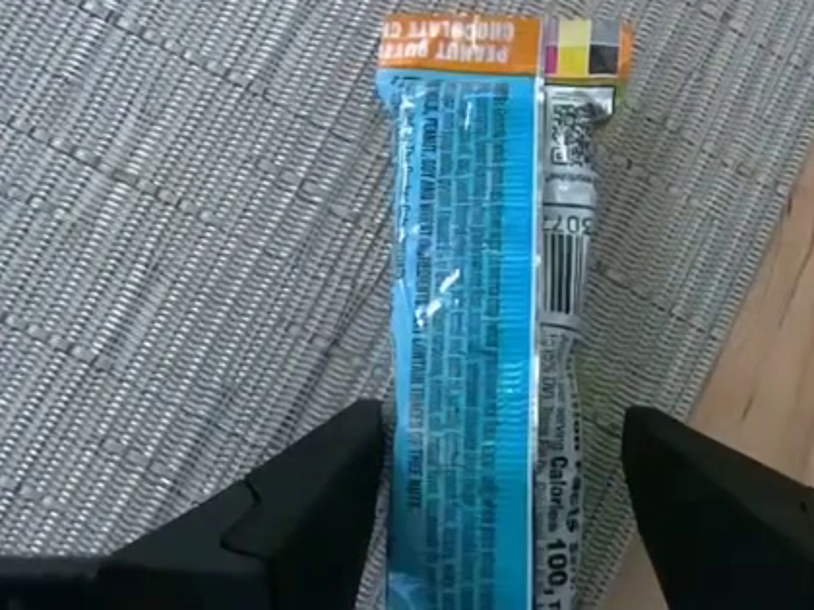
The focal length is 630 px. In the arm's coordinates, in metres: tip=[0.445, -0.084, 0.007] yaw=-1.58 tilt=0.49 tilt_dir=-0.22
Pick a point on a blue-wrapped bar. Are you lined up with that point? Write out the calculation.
Blue-wrapped bar: at (462, 363)
Spot straight below the gripper: (514, 438)
Offset right in the image ≈ -0.011 m
Offset up in the image ≈ 0.012 m
Image right, in the arm's axes = (cos(yaw), sin(yaw)) = (cos(-1.58), sin(-1.58)) = (-0.009, -1.000)
Image up, in the arm's axes = (-sin(yaw), cos(yaw)) = (1.000, -0.009)
Move = offset right × image right + offset up × image up = -0.011 × (-0.009, -1.000) + 0.012 × (1.000, -0.009) = (0.012, 0.011) m
Goal = tip + move = (0.445, -0.084) + (0.012, 0.011) = (0.457, -0.073) m
Distance to move = √(0.012² + 0.011²) = 0.016 m
Lined up (within 0.02 m)? 0.016 < 0.02, so yes
